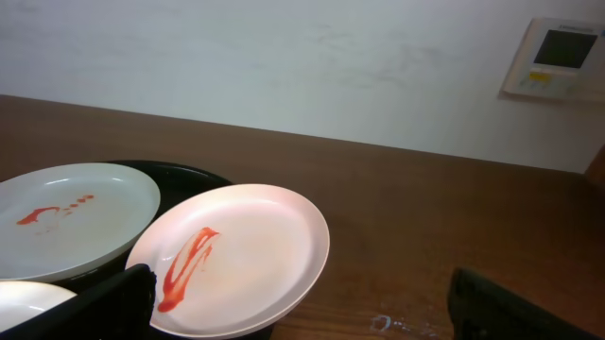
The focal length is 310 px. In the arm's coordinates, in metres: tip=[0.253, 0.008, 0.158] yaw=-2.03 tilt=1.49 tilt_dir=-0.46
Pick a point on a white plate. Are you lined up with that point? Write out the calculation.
White plate: at (236, 255)
Where the gripper would land if lowered vertically: below the image
Offset right in the image ≈ -0.047 m
Offset up in the image ≈ 0.155 m
Image right, in the arm's axes = (cos(yaw), sin(yaw)) = (cos(-2.03), sin(-2.03)) = (-0.443, -0.896)
Image up, in the arm's axes = (-sin(yaw), cos(yaw)) = (0.896, -0.443)
Move = offset right × image right + offset up × image up = -0.047 × (-0.443, -0.896) + 0.155 × (0.896, -0.443) = (0.160, -0.027) m
Goal = tip + move = (0.253, 0.008) + (0.160, -0.027) = (0.413, -0.019) m
Length of the move = √(0.160² + (-0.027)²) = 0.162 m
Lined up (within 0.02 m)? 0.162 ≥ 0.02, so no
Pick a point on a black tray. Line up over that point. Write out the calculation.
Black tray: at (193, 177)
Where the gripper would land if lowered vertically: below the image
Offset right in the image ≈ -0.130 m
Offset up in the image ≈ 0.285 m
Image right, in the arm's axes = (cos(yaw), sin(yaw)) = (cos(-2.03), sin(-2.03)) = (-0.443, -0.896)
Image up, in the arm's axes = (-sin(yaw), cos(yaw)) = (0.896, -0.443)
Move = offset right × image right + offset up × image up = -0.130 × (-0.443, -0.896) + 0.285 × (0.896, -0.443) = (0.313, -0.010) m
Goal = tip + move = (0.253, 0.008) + (0.313, -0.010) = (0.566, -0.002) m
Length of the move = √(0.313² + (-0.010)²) = 0.313 m
Lined up already (within 0.02 m)? 0.313 ≥ 0.02, so no
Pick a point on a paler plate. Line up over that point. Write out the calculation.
Paler plate: at (77, 212)
Where the gripper would land if lowered vertically: below the image
Offset right in the image ≈ -0.237 m
Offset up in the image ≈ 0.207 m
Image right, in the arm's axes = (cos(yaw), sin(yaw)) = (cos(-2.03), sin(-2.03)) = (-0.443, -0.896)
Image up, in the arm's axes = (-sin(yaw), cos(yaw)) = (0.896, -0.443)
Move = offset right × image right + offset up × image up = -0.237 × (-0.443, -0.896) + 0.207 × (0.896, -0.443) = (0.290, 0.121) m
Goal = tip + move = (0.253, 0.008) + (0.290, 0.121) = (0.543, 0.129) m
Length of the move = √(0.290² + 0.121²) = 0.314 m
Lined up already (within 0.02 m)? 0.314 ≥ 0.02, so no
